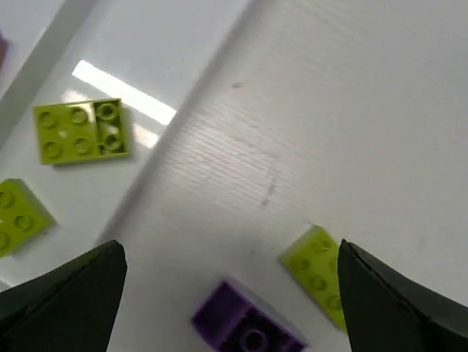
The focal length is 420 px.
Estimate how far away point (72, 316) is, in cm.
10.5
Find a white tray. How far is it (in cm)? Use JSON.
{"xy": [143, 48], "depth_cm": 25.0}
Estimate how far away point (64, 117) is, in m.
0.228
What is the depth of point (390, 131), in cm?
27.2
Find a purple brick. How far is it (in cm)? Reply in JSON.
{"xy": [234, 322], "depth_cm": 22.2}
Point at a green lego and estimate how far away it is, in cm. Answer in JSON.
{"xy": [7, 217], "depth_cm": 22.6}
